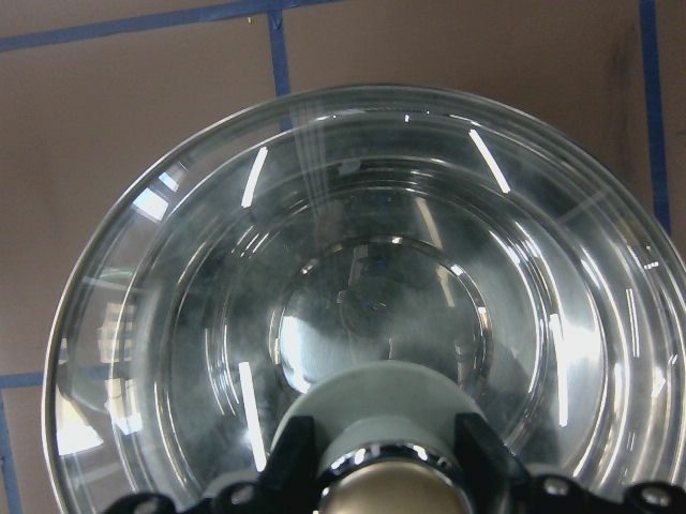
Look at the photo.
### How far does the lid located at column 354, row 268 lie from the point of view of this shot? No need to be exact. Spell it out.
twenty-seven centimetres

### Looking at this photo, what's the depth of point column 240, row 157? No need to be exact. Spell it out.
twenty centimetres

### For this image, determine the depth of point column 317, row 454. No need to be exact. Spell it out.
fourteen centimetres

